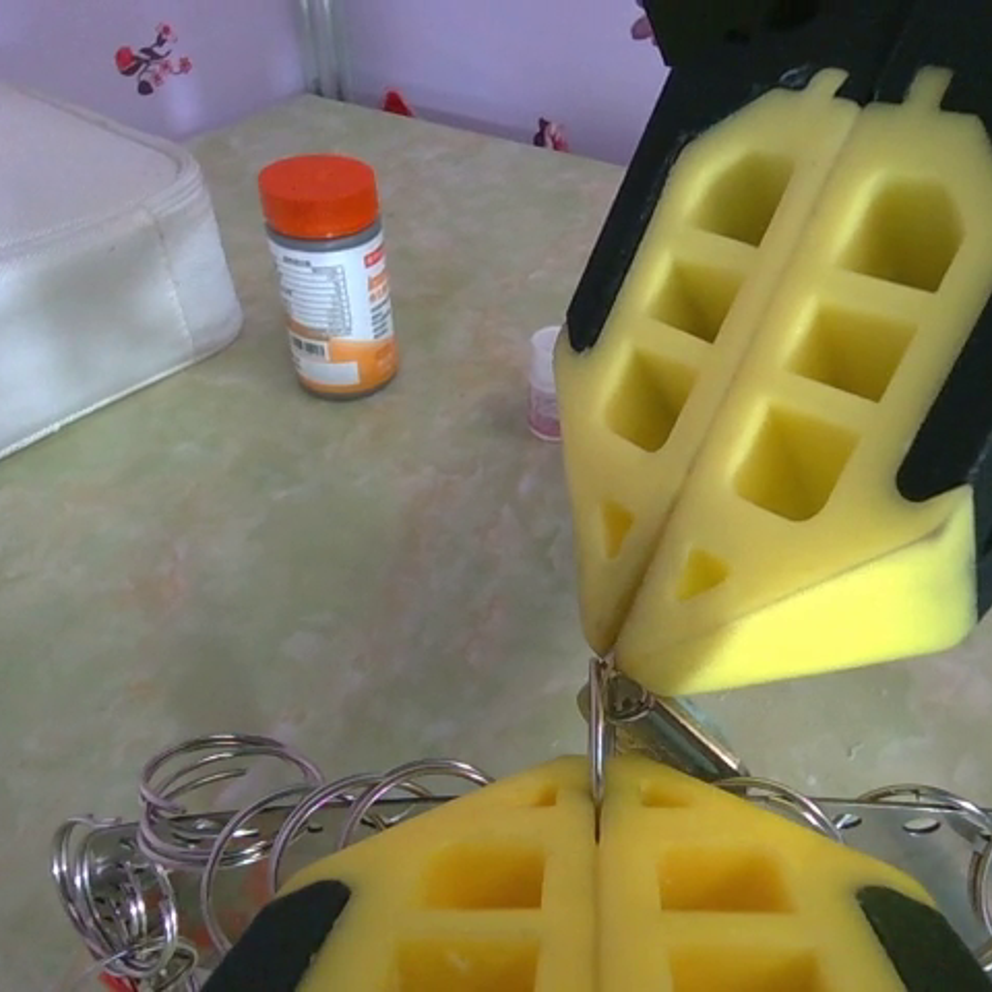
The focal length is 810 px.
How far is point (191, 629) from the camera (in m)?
0.31
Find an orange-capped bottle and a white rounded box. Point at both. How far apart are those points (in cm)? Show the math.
Orange-capped bottle: pixel (331, 280), depth ≈ 37.4 cm
White rounded box: pixel (32, 269), depth ≈ 34.7 cm
Gap in the image plane ≈ 12.1 cm
Depth gap = 37.4 − 34.7 = 2.7 cm
Total distance = √(gap in the image plane² + depth gap²) = √(12.1² + 2.7²) = 12.4 cm
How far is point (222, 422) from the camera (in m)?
0.40
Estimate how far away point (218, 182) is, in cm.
61.8
